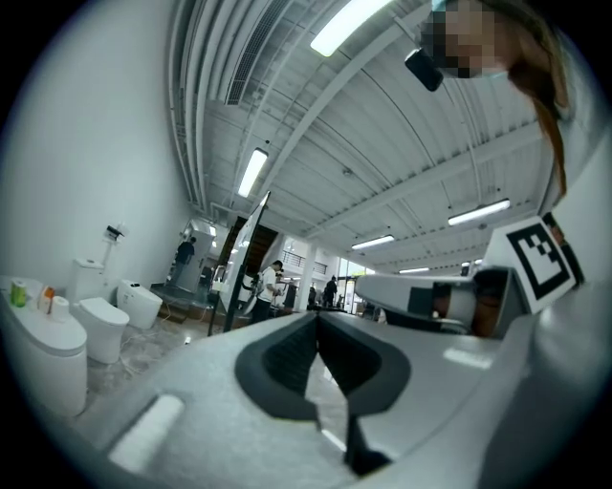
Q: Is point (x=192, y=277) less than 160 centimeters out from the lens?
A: No.
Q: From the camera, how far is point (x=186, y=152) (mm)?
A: Maybe 1626 millimeters.
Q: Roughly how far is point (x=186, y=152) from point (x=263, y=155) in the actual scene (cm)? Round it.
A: They're about 142 centimeters apart.
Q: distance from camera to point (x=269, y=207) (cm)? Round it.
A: I'd estimate 325 centimeters.
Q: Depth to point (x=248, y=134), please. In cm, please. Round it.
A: Around 146 centimeters.
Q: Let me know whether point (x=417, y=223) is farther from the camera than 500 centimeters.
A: No.
